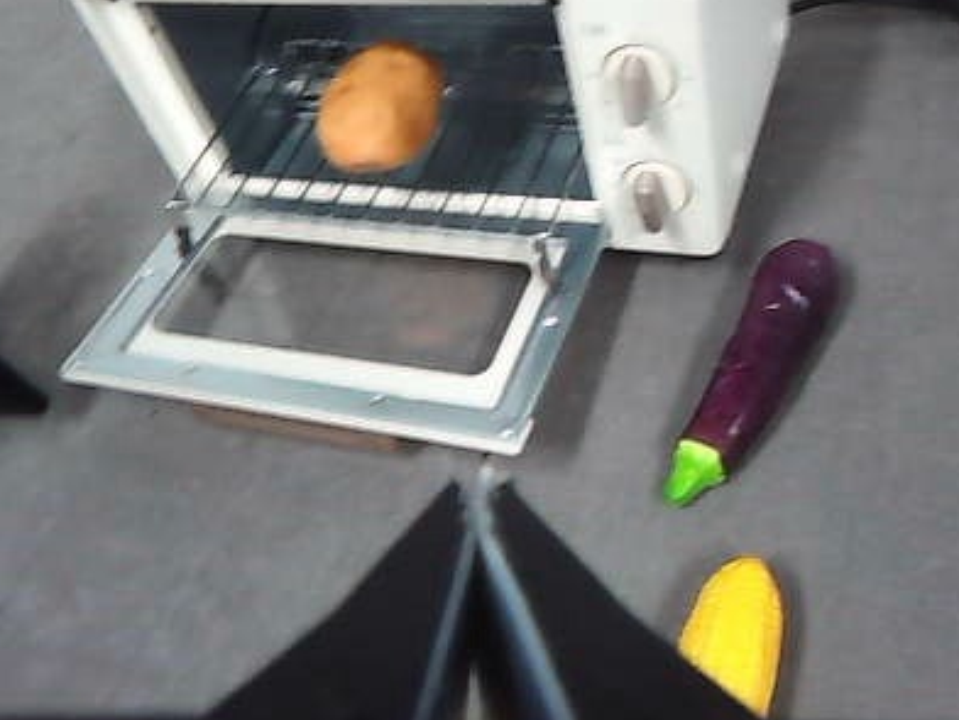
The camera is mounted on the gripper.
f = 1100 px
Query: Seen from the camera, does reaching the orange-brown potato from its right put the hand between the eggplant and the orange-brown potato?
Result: yes
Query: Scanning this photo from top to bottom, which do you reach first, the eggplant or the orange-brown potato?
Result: the orange-brown potato
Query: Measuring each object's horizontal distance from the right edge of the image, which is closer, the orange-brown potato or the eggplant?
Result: the eggplant
